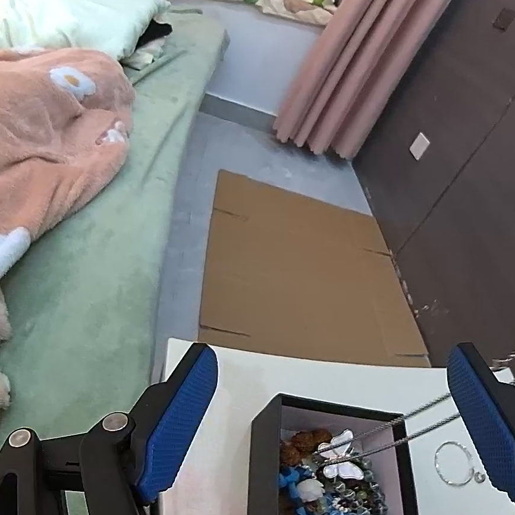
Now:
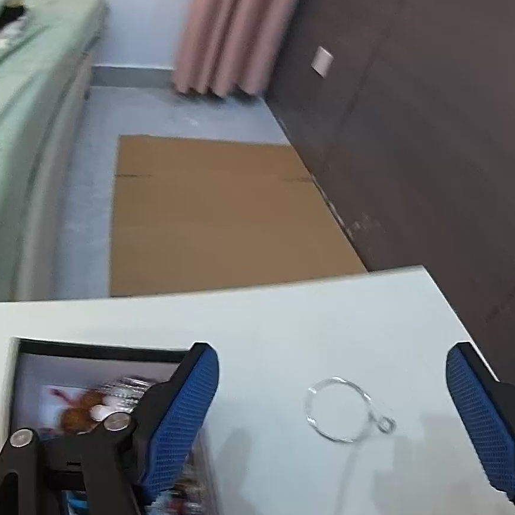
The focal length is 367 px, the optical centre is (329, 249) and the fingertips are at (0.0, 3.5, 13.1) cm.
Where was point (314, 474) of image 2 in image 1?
[442, 506]
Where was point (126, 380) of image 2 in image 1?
[343, 431]
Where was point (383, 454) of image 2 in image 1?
[478, 497]
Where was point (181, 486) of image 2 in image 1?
[375, 505]
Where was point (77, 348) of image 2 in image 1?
[317, 403]
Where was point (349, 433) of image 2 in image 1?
[460, 480]
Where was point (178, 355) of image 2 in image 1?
[394, 416]
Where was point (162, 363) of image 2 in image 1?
[378, 421]
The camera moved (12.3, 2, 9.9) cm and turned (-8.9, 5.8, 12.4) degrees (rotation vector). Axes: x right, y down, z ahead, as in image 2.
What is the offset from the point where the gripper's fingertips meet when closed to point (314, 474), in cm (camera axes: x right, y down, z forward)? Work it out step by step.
In image 1: (442, 506)
Lens distortion: too large to triangulate
Depth ≈ 20.8 cm
Right of the camera ≈ -1.0 cm
Down from the camera ≈ 14.7 cm
From the fingertips = (right, down, depth) − fingertips = (-1.0, 14.7, 20.8) − (0.0, 3.5, 13.1) = (-1.0, 11.2, 7.7) cm
Between the fingers? no
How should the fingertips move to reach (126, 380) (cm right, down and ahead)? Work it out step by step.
In image 1: (343, 431)
Lens distortion: too large to triangulate
Depth ≈ 17.8 cm
Right of the camera ≈ -11.7 cm
Down from the camera ≈ 7.5 cm
From the fingertips = (right, down, depth) − fingertips = (-11.7, 7.5, 17.8) − (0.0, 3.5, 13.1) = (-11.7, 4.0, 4.7) cm
Between the fingers? no
